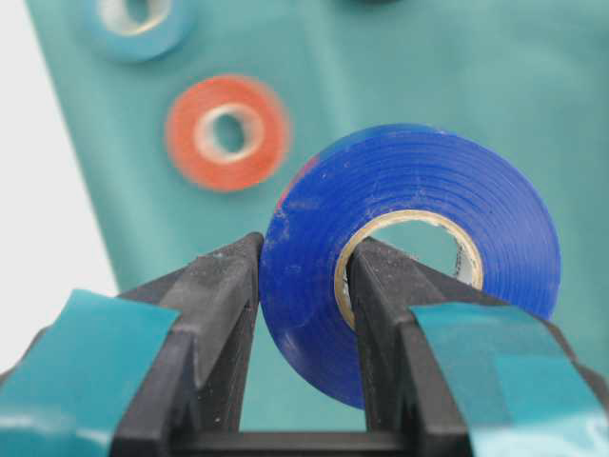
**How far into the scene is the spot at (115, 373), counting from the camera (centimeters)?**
7 cm

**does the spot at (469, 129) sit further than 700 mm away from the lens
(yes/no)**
no

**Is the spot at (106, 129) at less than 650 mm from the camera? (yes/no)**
yes

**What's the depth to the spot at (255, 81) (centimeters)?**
42 cm

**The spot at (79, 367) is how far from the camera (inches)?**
3 in

